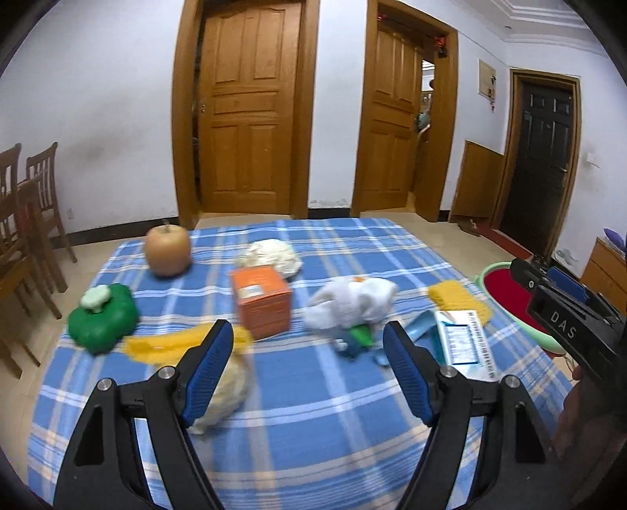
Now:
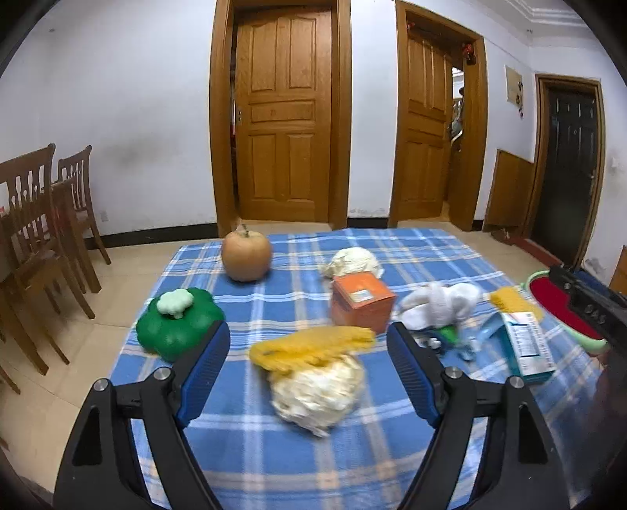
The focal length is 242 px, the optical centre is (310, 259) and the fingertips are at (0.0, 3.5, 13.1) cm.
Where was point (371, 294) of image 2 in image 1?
[262, 289]
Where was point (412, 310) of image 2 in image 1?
[317, 307]
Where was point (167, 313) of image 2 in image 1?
[86, 307]
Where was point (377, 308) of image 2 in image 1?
[270, 305]
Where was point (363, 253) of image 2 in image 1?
[276, 245]
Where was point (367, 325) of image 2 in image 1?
[261, 322]
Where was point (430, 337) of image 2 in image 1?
[336, 338]
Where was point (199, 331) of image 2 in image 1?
[113, 325]
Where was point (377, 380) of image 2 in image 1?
[268, 382]
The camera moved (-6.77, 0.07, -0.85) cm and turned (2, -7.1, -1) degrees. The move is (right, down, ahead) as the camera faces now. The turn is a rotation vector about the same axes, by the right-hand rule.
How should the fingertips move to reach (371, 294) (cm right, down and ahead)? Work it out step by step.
Match in image 1: (262, 289)
Lens distortion: small
Without the rotation = (262, 289) rotated by (-2, 7.1, 1) degrees = (292, 296)
Parallax in x = 292 - 371 = -79 px
Pixels from centre = 292 - 310 = -18 px
Depth = (focal length * move right - pixels from centre * move ahead) / parallax = (242 * (-6.77) - (-18) * (-0.85)) / (-79) = (-1638.34 - 15.3) / (-79) = -1653.64 / (-79) = 20.9 cm
Right of the camera: about 5.5 cm
Down from the camera: about 3.2 cm
From the fingertips = (right, down, depth) - fingertips = (5.5, 3.2, 20.9) - (0.0, 3.5, 13.1) = (5.5, -0.3, 7.8) cm
Would closing now pinch that exact spot? no
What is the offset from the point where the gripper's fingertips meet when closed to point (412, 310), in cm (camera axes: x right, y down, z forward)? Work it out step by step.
Match in image 1: (317, 307)
Lens distortion: too large to triangulate
Depth by eye: about 21.6 cm
Right of the camera: about 9.8 cm
Down from the camera: about 4.9 cm
From the fingertips = (right, down, depth) - fingertips = (9.8, 4.9, 21.6) - (0.0, 3.5, 13.1) = (9.8, 1.4, 8.5) cm
Would closing now pinch that exact spot? no
